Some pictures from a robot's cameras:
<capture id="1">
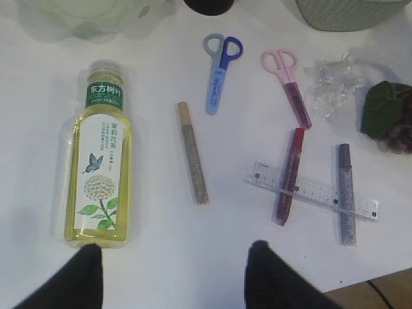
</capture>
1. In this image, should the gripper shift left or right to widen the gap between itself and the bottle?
right
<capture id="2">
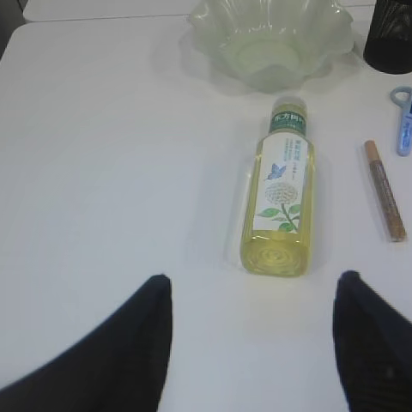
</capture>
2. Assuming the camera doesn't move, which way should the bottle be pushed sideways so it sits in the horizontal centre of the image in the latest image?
left
